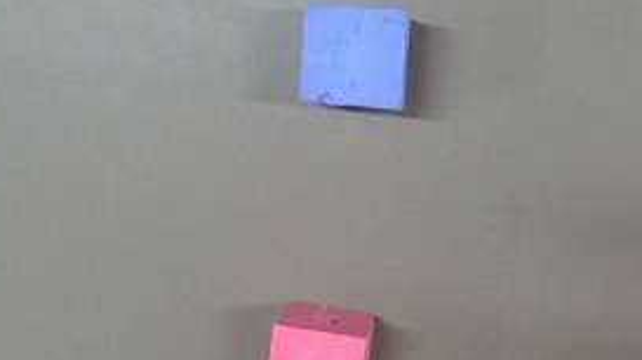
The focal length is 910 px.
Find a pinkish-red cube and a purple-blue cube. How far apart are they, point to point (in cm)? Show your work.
Pinkish-red cube: pixel (318, 347), depth ≈ 57.1 cm
Purple-blue cube: pixel (356, 48), depth ≈ 54.3 cm
Offset across the image ≈ 18.3 cm
Depth offset = 57.1 − 54.3 = 2.8 cm
Distance = √(offset across the image² + depth offset²) = √(18.3² + 2.8²) = 18.5 cm
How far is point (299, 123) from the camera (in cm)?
60.8
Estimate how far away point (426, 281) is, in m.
0.624
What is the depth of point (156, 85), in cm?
60.6
